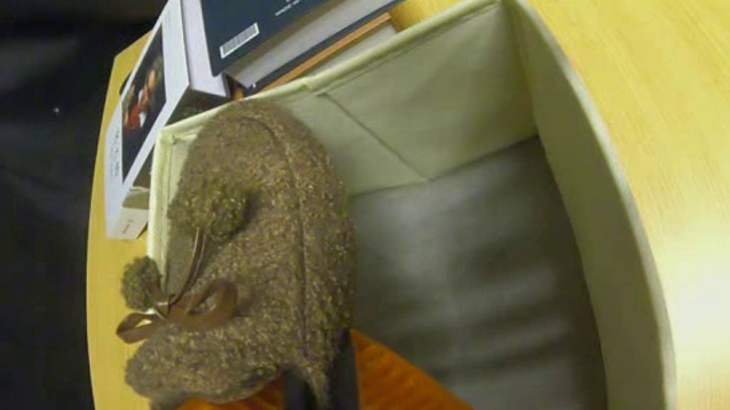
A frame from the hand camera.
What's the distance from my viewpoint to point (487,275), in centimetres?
About 27.9 centimetres
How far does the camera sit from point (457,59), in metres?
About 0.181 metres
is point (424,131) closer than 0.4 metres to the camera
Yep
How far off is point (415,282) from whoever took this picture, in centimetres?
About 30.1 centimetres
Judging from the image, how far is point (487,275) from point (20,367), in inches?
About 32.3 inches
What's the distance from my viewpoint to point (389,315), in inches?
About 12.0 inches
